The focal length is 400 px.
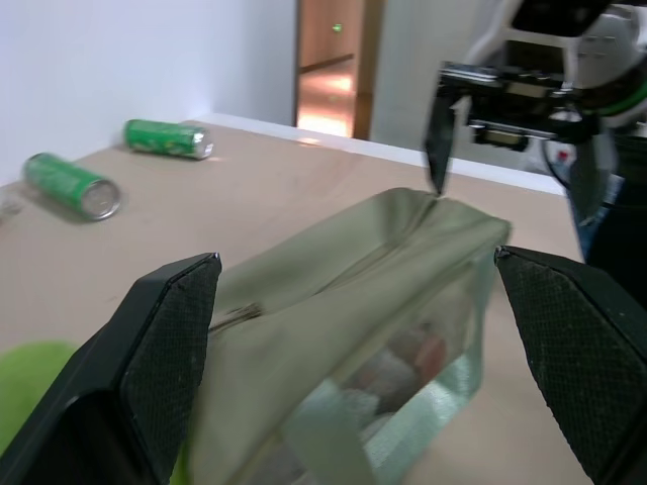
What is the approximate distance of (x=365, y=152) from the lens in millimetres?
766

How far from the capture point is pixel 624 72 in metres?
0.268

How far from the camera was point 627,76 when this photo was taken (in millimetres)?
269

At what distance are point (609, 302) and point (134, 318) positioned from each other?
0.080m

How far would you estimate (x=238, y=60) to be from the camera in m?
0.905

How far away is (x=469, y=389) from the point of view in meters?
0.286

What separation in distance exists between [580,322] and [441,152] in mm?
176

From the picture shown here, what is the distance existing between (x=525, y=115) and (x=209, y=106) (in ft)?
2.521

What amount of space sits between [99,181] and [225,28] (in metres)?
0.543

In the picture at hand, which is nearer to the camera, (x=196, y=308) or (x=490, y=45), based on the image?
(x=196, y=308)

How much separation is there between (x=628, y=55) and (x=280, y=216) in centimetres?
37.4

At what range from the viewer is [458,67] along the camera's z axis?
0.741 feet

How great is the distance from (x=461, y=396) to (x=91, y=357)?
27.6 centimetres

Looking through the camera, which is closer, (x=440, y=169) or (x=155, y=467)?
(x=155, y=467)

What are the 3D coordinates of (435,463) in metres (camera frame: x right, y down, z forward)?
(0.071, 0.142, 0.253)

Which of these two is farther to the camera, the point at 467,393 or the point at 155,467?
the point at 467,393

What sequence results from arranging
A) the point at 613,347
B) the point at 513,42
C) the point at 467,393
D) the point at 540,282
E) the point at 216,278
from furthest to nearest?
the point at 467,393 → the point at 513,42 → the point at 216,278 → the point at 540,282 → the point at 613,347

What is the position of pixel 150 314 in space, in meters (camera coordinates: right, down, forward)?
(-0.029, 0.012, 0.067)

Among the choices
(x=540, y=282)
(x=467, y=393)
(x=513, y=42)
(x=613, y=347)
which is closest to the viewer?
(x=613, y=347)

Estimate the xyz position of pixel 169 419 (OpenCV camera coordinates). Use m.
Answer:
(-0.027, 0.031, 0.069)

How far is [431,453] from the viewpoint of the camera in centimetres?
25.8

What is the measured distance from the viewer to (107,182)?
0.481 meters

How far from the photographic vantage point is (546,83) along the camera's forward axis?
213mm
